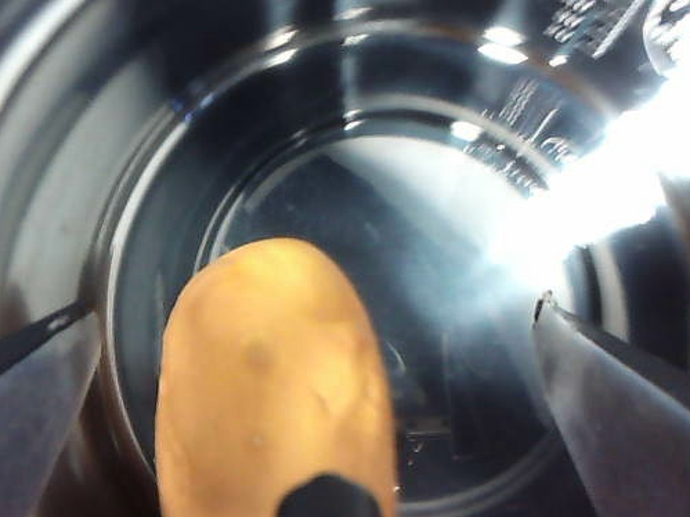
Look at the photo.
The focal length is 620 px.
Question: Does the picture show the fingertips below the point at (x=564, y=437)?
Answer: no

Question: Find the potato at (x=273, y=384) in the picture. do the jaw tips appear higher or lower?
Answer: higher

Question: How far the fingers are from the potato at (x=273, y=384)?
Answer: 19 millimetres

